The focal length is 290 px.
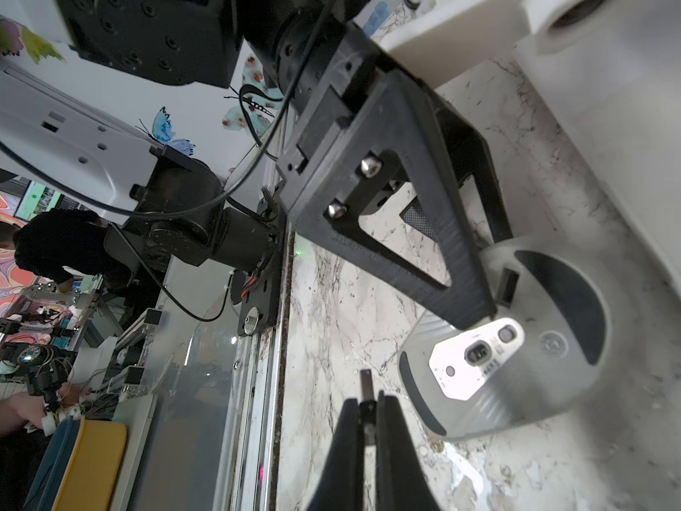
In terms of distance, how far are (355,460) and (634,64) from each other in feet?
0.711

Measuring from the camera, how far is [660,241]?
10.9 cm

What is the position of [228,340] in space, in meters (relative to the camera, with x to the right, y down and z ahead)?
(-0.145, 0.105, 0.390)

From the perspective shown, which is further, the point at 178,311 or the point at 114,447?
the point at 178,311

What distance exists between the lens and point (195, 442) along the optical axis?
36.3 centimetres

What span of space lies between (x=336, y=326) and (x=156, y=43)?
0.204 meters

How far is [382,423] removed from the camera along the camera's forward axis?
3.19 inches

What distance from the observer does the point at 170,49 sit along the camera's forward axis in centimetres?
13.1

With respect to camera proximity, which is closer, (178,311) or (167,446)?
(167,446)

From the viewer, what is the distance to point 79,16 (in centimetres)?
12.2

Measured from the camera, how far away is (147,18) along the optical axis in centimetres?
12.3

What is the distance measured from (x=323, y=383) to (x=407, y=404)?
0.280 ft

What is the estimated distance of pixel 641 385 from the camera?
105 mm

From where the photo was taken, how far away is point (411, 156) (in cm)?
9.1

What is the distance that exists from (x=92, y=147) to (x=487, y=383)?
1.063ft

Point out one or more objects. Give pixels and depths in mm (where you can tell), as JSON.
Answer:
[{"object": "wireless mouse receiver", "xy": [367, 383], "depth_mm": 101}, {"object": "grey mouse", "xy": [527, 353]}]

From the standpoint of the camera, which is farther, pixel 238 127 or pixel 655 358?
pixel 238 127

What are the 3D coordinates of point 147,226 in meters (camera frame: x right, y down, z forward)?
(-0.183, -0.026, 0.289)
